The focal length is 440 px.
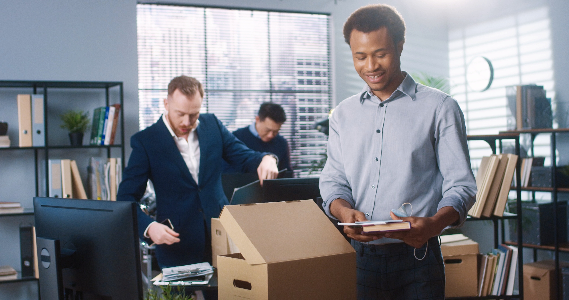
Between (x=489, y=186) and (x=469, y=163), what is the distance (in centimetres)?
128

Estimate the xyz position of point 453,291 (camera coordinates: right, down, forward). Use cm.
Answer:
(96, 80, 248)

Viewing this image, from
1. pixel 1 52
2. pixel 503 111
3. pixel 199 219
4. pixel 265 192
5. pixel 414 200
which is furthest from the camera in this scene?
pixel 503 111

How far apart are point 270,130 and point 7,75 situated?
2.28 metres

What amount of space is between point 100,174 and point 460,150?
307cm

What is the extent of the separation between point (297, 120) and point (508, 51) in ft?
7.53

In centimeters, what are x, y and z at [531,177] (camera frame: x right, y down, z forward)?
(214, 24, 380)

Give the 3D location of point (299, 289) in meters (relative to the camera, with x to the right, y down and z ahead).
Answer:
(0.04, 0.35, 1.10)

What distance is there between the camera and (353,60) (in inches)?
58.3

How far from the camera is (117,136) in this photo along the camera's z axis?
394cm

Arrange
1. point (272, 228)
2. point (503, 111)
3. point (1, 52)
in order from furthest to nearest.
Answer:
point (503, 111) → point (1, 52) → point (272, 228)

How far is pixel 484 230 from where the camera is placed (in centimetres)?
445

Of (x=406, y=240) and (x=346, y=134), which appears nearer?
(x=406, y=240)

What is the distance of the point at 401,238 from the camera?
1.21 meters

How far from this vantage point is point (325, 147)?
201 inches

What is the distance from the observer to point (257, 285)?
108cm

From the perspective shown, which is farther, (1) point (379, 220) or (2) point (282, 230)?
(1) point (379, 220)

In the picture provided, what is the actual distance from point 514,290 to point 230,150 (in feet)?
9.99

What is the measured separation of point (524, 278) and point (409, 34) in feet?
9.72

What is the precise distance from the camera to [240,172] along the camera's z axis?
340 cm

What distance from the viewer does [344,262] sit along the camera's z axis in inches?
46.3

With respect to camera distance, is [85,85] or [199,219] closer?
[199,219]

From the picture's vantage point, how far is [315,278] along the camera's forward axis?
3.70 ft
